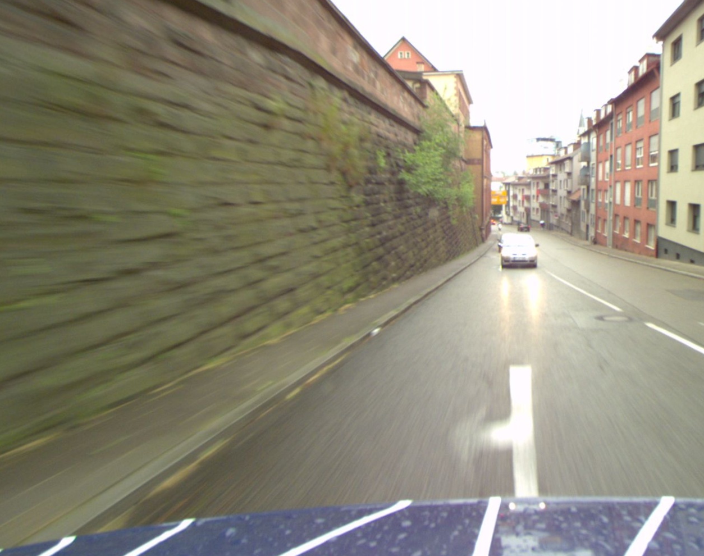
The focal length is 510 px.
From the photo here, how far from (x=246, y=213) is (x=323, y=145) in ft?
11.5

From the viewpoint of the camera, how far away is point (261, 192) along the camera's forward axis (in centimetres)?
826

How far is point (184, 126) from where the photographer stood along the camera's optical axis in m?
6.75

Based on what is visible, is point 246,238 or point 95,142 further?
point 246,238

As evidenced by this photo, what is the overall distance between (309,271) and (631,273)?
13809 millimetres

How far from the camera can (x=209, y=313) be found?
21.8 feet

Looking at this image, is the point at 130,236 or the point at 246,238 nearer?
the point at 130,236

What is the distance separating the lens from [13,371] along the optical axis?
14.7 ft

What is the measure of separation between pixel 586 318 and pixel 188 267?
21.7 feet

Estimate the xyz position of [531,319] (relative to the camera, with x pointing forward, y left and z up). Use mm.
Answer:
(8965, -3328, -788)

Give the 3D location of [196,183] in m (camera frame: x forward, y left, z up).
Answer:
(6.83, 1.72, 1.15)

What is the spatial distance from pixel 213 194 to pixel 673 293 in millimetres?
11323

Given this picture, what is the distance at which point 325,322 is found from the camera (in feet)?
31.8

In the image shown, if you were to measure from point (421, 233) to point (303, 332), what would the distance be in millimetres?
11887

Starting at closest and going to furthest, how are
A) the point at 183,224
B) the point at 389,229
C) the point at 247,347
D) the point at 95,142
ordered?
the point at 95,142, the point at 183,224, the point at 247,347, the point at 389,229

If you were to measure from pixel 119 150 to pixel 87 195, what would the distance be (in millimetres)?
677

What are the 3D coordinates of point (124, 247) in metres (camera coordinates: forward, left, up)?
(5.58, 1.99, 0.31)

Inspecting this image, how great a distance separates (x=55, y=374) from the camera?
4724 millimetres

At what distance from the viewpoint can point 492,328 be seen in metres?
8.55

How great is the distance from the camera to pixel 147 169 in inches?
235

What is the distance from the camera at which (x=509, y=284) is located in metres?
15.2

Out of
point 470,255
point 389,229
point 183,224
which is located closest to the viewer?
point 183,224

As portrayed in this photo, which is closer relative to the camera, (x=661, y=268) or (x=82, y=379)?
(x=82, y=379)
